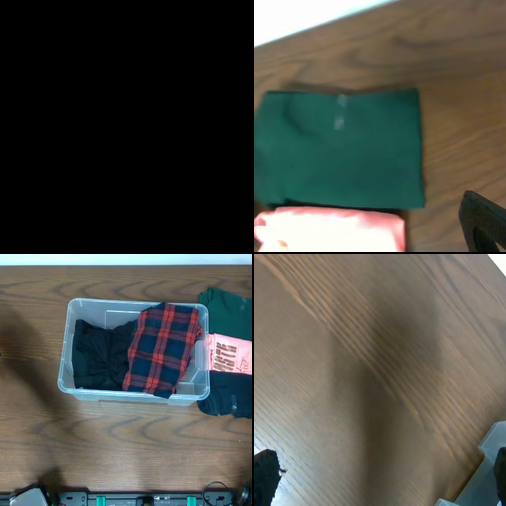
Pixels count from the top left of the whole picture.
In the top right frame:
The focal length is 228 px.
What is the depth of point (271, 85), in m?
0.381
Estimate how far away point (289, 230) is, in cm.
27.3
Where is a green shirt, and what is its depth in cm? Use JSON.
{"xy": [334, 146], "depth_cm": 30.4}
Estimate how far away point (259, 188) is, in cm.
31.2
